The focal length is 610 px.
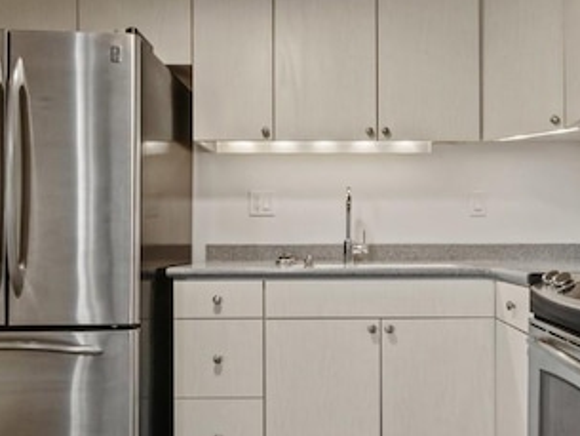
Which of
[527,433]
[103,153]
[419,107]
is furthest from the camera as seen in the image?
[419,107]

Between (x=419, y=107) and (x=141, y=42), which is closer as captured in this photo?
(x=141, y=42)

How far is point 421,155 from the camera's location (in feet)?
9.27

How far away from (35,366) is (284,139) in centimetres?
128

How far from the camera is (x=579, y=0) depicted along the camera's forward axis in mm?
2096

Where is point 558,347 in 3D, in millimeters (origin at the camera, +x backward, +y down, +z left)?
(-1461, 324, -673)

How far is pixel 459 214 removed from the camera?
279 cm

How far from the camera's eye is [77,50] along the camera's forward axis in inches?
82.6

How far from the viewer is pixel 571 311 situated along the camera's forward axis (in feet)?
4.46

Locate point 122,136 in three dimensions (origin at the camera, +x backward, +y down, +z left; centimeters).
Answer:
(-210, -27, 55)

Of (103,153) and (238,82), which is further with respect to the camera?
(238,82)

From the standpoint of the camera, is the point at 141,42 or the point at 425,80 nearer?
the point at 141,42

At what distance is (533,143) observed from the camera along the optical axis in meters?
2.75

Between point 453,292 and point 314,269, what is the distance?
1.74ft

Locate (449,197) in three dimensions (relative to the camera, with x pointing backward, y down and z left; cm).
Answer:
(-280, -10, -75)

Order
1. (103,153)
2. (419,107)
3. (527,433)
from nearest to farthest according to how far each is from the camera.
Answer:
1. (527,433)
2. (103,153)
3. (419,107)

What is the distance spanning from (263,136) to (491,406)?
143 centimetres

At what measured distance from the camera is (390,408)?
227 centimetres

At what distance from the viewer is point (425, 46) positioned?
2.58 m

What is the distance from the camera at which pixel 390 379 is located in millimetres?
2264

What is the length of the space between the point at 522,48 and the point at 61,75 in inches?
67.4

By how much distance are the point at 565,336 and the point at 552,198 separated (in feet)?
4.81

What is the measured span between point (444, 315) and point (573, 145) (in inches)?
44.7
